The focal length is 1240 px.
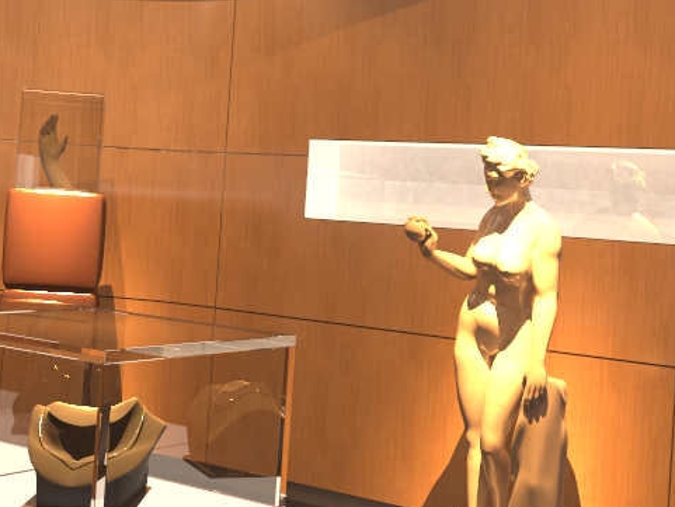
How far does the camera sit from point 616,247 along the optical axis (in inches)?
215

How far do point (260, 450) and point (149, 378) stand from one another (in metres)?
0.41

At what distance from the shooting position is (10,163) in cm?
682

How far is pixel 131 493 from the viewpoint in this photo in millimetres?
2312

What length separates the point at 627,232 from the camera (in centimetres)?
545

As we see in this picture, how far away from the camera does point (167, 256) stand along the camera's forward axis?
6.82 meters

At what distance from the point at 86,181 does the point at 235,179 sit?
86 centimetres

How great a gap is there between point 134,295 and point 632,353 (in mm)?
2797

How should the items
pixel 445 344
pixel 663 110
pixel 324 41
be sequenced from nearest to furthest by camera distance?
pixel 663 110, pixel 445 344, pixel 324 41

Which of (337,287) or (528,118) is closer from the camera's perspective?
(528,118)

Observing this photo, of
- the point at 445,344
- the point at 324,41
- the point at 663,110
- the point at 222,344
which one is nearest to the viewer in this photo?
the point at 222,344

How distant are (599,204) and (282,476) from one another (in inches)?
124

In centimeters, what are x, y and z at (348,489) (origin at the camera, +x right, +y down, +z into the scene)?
(5, 116, 621)

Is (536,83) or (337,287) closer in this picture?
(536,83)

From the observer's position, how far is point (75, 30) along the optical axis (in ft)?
22.5

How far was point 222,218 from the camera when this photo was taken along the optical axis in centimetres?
666

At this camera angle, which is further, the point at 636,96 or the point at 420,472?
the point at 420,472

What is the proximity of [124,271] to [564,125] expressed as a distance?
2.63m

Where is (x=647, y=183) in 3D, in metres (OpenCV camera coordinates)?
(1.33, -0.30, 5.40)

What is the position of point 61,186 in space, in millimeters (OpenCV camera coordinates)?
(-1368, -333, 6098)

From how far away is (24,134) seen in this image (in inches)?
238

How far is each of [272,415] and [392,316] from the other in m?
3.43

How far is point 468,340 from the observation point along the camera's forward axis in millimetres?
5206
